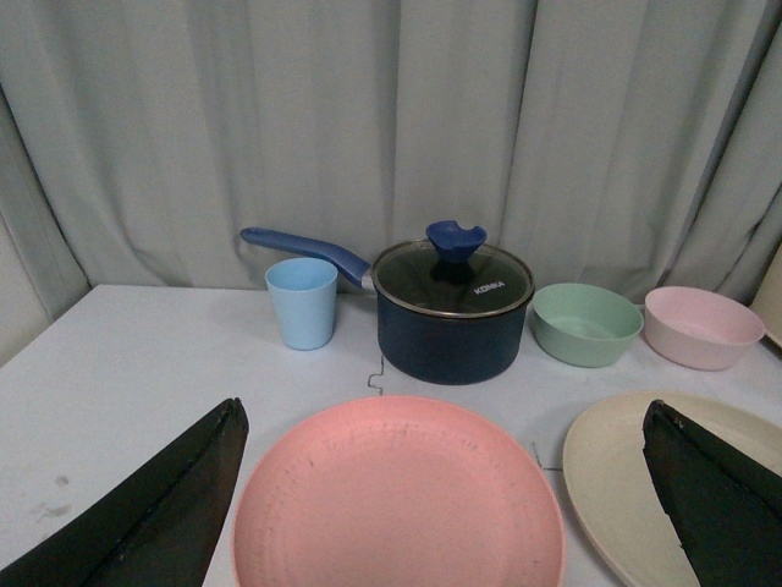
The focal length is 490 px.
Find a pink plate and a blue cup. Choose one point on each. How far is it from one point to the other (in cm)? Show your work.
Pink plate: at (389, 489), depth ~ 38.8 cm
Blue cup: at (302, 278), depth ~ 55.7 cm
Offset across the image ~ 20.2 cm
Depth offset = 55.7 - 38.8 = 16.9 cm
Distance = sqrt(offset across the image**2 + depth offset**2) = sqrt(20.2**2 + 16.9**2) = 26.3 cm
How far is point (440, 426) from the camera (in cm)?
43.2
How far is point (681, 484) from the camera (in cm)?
8.8
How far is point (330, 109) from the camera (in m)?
0.50
